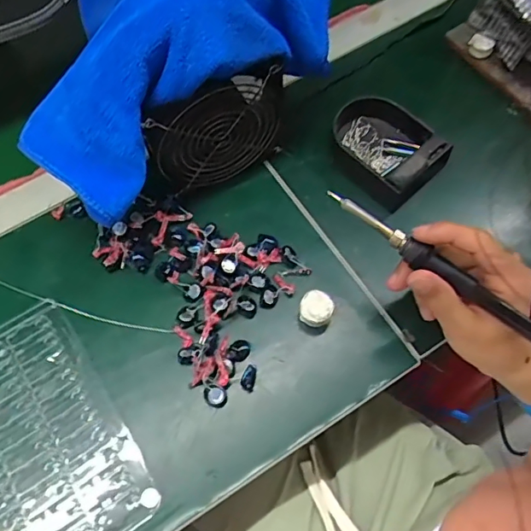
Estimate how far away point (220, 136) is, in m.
0.425
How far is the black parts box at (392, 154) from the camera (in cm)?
48.0
